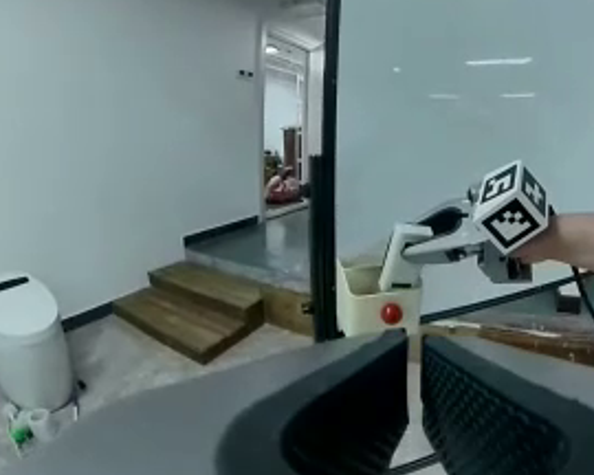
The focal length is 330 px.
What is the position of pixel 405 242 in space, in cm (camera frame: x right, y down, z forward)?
(14.6, 1.0, 44.1)

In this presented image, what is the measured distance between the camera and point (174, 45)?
245.4cm

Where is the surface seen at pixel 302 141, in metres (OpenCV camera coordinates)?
(0.035, -1.165, 4.034)

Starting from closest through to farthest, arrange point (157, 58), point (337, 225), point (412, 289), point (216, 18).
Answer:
1. point (412, 289)
2. point (337, 225)
3. point (157, 58)
4. point (216, 18)

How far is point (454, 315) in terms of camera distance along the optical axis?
0.62 metres

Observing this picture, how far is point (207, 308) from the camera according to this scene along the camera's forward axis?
2.26 metres

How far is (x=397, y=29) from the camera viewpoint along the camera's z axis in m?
0.46

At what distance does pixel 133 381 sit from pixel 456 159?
6.278ft

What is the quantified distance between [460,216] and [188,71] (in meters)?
2.81

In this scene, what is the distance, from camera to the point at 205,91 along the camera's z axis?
2809mm

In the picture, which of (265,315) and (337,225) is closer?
(337,225)

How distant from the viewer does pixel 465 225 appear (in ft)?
1.27

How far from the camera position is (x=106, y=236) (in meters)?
2.35

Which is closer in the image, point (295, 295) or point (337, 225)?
point (337, 225)

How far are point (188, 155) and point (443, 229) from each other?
2699mm

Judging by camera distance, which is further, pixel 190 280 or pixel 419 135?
pixel 190 280

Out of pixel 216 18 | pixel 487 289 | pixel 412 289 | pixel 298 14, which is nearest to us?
pixel 412 289

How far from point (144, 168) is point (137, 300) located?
3.073 feet

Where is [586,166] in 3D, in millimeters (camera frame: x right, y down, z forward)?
(668, -148, 569)

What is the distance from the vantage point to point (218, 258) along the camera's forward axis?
2.64m

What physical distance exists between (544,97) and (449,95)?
245 mm

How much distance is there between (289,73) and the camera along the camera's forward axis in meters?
3.83

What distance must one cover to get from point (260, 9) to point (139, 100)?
1.69 meters
